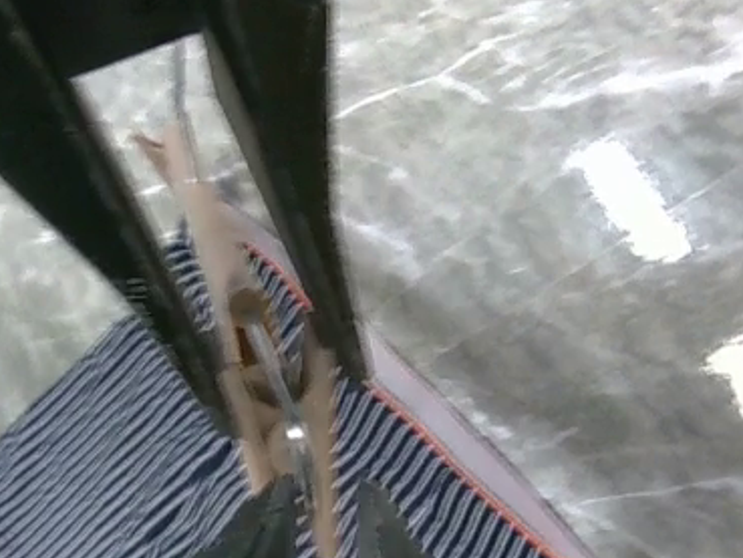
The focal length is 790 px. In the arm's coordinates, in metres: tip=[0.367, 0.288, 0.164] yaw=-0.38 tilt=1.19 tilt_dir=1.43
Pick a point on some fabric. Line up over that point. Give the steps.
Fabric: pixel (109, 482)
Going straight down, the gripper lands at: (554, 545)
Offset right in the picture ≈ -0.214 m
Offset up in the picture ≈ 0.035 m
Picture right, in the arm's axes = (cos(yaw), sin(yaw)) = (cos(-0.38), sin(-0.38)) = (0.929, -0.371)
Picture up, in the arm's axes = (-sin(yaw), cos(yaw)) = (0.371, 0.929)
Move = offset right · picture right + offset up · picture up = -0.214 · (0.929, -0.371) + 0.035 · (0.371, 0.929) = (-0.186, 0.112) m
Goal = tip + move = (0.367, 0.288) + (-0.186, 0.112) = (0.181, 0.400) m
Length of the move = √((-0.186)² + 0.112²) = 0.217 m
Lined up already (within 0.02 m)? 0.217 ≥ 0.02, so no
